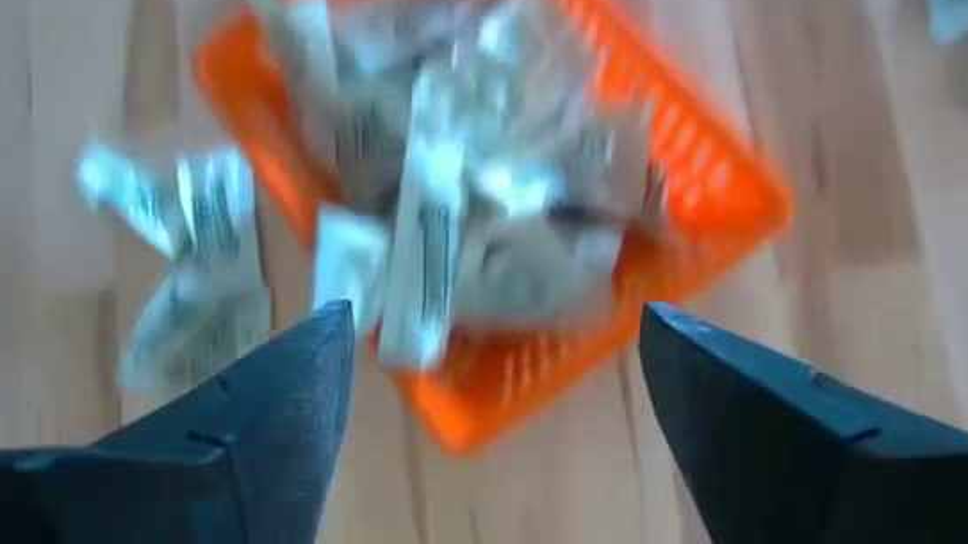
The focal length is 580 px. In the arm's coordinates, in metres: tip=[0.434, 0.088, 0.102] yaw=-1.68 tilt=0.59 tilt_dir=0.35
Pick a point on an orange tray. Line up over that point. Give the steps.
Orange tray: at (505, 373)
Spot straight below the gripper: (549, 323)
Gap right in the picture ≈ -0.014 m
Gap up in the picture ≈ -0.016 m
Picture right, in the arm's axes = (cos(yaw), sin(yaw)) = (cos(-1.68), sin(-1.68)) = (-0.109, -0.994)
Picture up, in the arm's axes = (-sin(yaw), cos(yaw)) = (0.994, -0.109)
Move = gap right · picture right + gap up · picture up = -0.014 · (-0.109, -0.994) + (-0.016) · (0.994, -0.109) = (-0.014, 0.016) m
Target = tip + move = (0.434, 0.088) + (-0.014, 0.016) = (0.420, 0.104) m
Length of the move = √((-0.014)² + 0.016²) = 0.021 m
Already lined up (within 0.02 m)? 0.021 ≥ 0.02, so no
